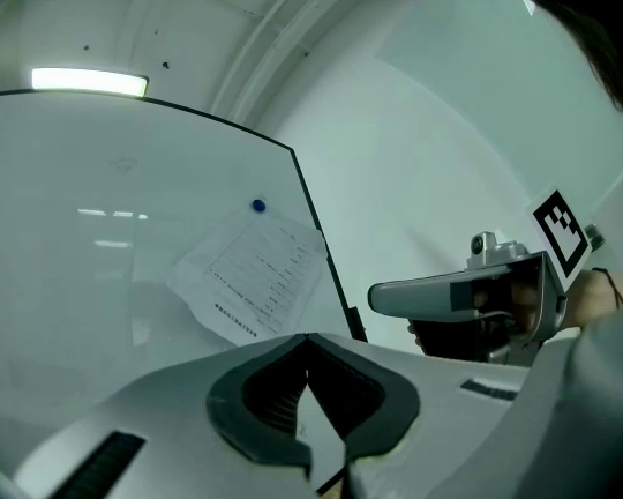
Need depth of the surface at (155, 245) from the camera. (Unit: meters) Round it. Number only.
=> 0.20
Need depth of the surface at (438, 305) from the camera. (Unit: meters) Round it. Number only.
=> 0.10
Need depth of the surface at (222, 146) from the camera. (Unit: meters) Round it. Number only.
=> 0.37
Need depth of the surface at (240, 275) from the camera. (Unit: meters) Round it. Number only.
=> 0.27
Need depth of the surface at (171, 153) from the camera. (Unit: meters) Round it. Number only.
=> 0.27
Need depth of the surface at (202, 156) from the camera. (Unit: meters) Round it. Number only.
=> 0.32
